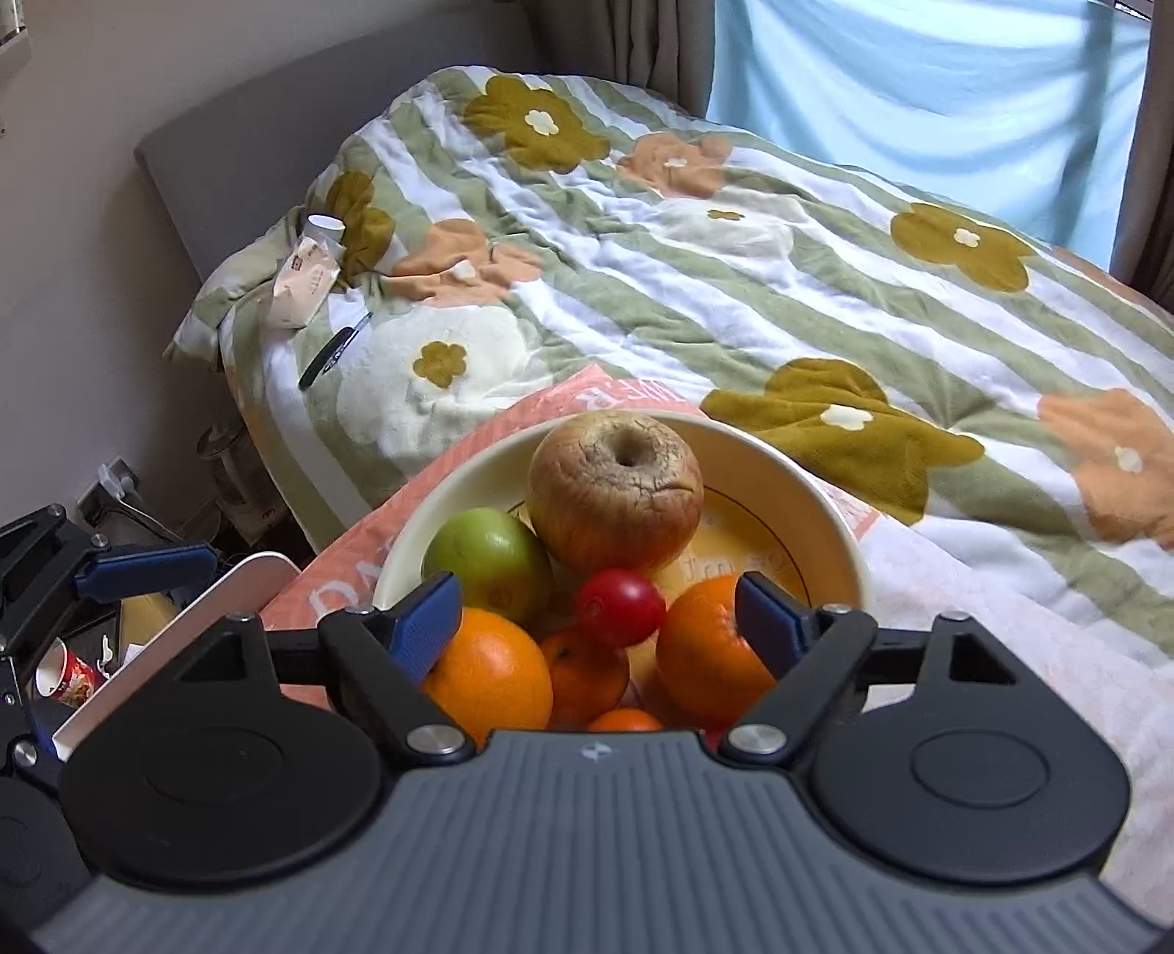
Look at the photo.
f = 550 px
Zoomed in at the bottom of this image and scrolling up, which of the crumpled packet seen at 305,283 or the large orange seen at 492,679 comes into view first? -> The large orange
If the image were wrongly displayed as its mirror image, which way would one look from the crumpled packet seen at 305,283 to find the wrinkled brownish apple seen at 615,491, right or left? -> Left
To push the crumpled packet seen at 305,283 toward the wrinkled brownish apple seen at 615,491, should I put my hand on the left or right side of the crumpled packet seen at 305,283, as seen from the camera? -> Left
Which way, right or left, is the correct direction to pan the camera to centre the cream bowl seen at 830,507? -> Right
